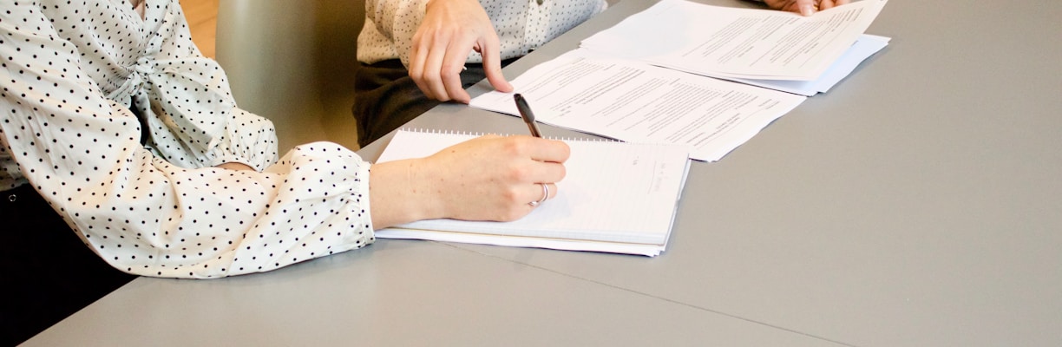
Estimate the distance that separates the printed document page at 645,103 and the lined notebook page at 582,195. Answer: They're about 18.3 centimetres apart.
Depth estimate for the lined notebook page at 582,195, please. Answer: About 90.0 centimetres.
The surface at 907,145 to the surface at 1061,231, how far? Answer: They're about 14.9 centimetres apart.
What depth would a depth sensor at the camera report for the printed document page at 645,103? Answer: It's 105.6 centimetres away.
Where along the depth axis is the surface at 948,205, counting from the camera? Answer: Around 87.3 centimetres.
